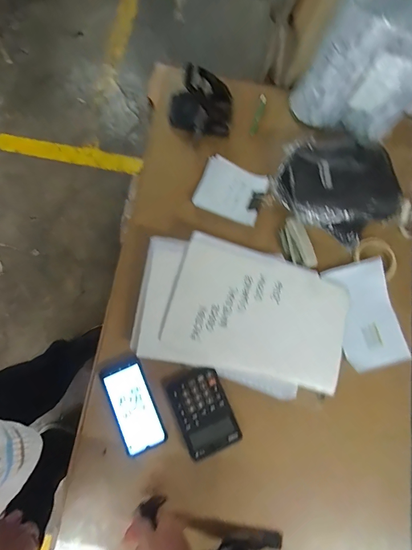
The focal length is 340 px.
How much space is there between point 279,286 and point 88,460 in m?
0.490

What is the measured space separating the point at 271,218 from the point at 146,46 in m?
1.625

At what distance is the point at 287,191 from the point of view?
0.758 meters

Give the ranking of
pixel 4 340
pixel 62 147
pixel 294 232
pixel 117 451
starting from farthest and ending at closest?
pixel 62 147 > pixel 4 340 > pixel 294 232 > pixel 117 451

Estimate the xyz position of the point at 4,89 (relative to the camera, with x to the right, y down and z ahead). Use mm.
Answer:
(-898, -825, 1451)

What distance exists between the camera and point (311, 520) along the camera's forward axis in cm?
71.4

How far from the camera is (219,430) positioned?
25.30 inches

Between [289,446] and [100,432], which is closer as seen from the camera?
[100,432]

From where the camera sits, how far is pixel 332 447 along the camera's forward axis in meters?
0.748

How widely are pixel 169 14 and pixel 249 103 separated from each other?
4.656 ft

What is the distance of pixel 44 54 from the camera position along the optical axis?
147.1cm

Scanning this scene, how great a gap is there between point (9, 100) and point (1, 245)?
66.3cm

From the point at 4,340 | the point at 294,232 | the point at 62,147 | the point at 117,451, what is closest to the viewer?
the point at 117,451

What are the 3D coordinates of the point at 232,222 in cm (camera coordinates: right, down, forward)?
(5.8, -11.5, 74.5)

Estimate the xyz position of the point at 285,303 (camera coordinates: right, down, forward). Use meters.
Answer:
(0.161, 0.057, 0.696)

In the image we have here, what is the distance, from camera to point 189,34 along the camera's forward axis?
1.855 m

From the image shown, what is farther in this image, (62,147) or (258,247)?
(62,147)

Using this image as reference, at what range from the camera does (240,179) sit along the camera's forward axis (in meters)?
0.758

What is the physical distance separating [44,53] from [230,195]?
1.346m

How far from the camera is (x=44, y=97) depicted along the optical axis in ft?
4.711

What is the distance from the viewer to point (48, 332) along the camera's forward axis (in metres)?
1.287

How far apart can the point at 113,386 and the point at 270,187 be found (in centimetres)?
53.0

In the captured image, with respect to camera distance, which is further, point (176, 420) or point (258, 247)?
point (258, 247)
